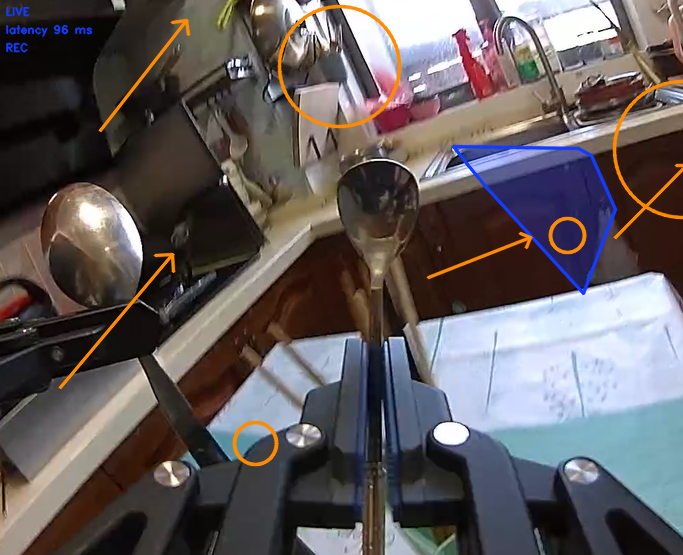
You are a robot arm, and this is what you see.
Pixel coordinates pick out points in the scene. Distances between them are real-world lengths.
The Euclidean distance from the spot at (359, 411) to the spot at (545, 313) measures 48 centimetres.
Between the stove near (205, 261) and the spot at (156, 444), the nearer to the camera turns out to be the spot at (156, 444).
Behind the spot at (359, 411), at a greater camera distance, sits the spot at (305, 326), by 90 centimetres.
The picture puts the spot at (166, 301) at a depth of 88 centimetres.
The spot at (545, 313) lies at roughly 50 centimetres from the camera.
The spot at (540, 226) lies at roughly 89 centimetres from the camera.
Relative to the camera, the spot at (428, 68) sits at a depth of 145 centimetres.
